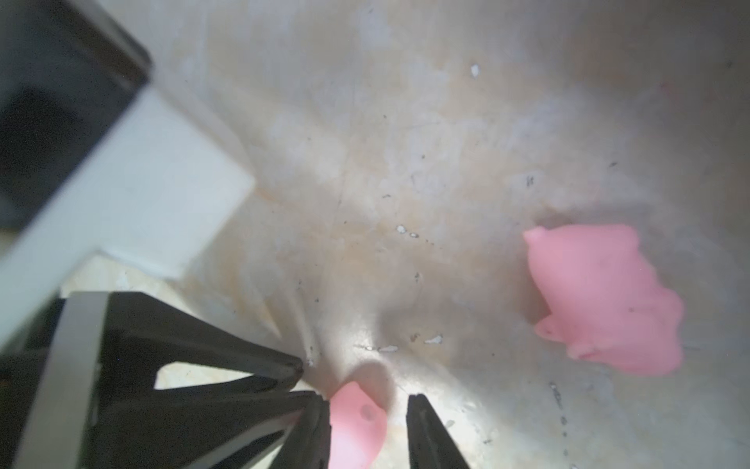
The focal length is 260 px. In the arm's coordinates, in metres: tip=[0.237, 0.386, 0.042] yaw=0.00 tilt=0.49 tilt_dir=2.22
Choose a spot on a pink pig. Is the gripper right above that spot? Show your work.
Pink pig: at (615, 316)
Where the gripper would land: (399, 360)
Offset right in the picture ≈ 0.067 m
Offset up in the picture ≈ 0.034 m
Picture right, in the arm's axes = (cos(yaw), sin(yaw)) = (cos(0.00), sin(0.00)) = (1.000, 0.000)
Picture up, in the arm's axes = (-sin(yaw), cos(yaw)) = (0.000, 1.000)
Move = offset right · picture right + offset up · picture up = 0.067 · (1.000, 0.000) + 0.034 · (0.000, 1.000) = (0.067, 0.034) m
Target = tip + move = (0.237, 0.386) + (0.067, 0.034) = (0.304, 0.420) m
Distance to move = √(0.067² + 0.034²) = 0.075 m
Lined up (within 0.02 m)? 0.075 ≥ 0.02, so no
